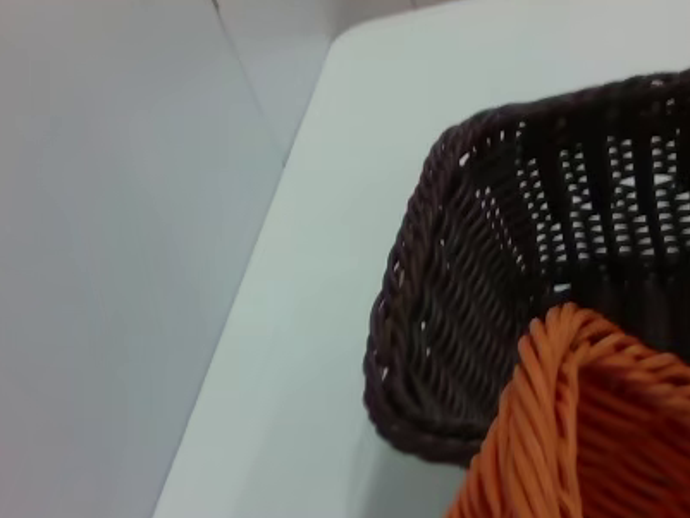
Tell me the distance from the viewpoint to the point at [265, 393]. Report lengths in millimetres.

Depth: 571 mm.

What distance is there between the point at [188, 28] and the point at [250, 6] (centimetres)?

Around 10.1 cm, point to point.

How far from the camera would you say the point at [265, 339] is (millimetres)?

Roughly 606 mm.

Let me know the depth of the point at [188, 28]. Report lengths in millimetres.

The point at [188, 28] sits about 624 mm away.

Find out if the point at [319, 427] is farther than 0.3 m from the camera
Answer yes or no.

yes

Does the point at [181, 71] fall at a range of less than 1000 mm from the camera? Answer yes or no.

yes

